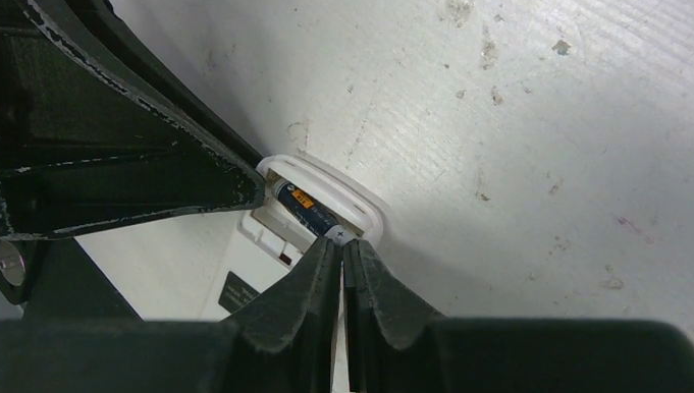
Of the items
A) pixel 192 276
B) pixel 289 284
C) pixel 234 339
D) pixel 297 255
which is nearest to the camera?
pixel 234 339

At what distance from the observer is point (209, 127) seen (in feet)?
0.534

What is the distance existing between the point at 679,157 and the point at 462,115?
60 millimetres

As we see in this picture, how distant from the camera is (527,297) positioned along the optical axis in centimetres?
14.4

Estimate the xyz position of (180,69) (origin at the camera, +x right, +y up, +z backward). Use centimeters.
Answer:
(-7.4, 5.6, -19.5)

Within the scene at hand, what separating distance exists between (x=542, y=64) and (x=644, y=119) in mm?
31

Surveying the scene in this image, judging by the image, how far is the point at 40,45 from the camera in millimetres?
120

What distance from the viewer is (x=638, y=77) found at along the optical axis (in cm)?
11.9

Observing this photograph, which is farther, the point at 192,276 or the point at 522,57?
the point at 192,276

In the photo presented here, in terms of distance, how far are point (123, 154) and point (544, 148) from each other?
0.132 m

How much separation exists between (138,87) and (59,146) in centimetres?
3.2

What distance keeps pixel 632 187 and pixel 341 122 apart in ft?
0.312

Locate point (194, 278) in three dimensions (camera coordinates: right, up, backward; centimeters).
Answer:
(-7.4, -4.0, -21.6)

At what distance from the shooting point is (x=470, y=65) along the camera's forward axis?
139mm

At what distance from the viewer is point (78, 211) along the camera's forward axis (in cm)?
14.5

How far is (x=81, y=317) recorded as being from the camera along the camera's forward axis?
0.270m

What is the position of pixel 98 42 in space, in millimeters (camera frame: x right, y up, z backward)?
(-72, 45, -127)

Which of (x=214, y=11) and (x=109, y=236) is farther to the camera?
(x=109, y=236)

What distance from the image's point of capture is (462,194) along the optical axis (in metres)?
0.148

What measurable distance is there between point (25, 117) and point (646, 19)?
176mm

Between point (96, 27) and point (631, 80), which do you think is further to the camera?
point (96, 27)

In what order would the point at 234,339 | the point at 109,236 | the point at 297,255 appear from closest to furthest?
the point at 234,339 < the point at 297,255 < the point at 109,236

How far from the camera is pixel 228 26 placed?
7.03 inches
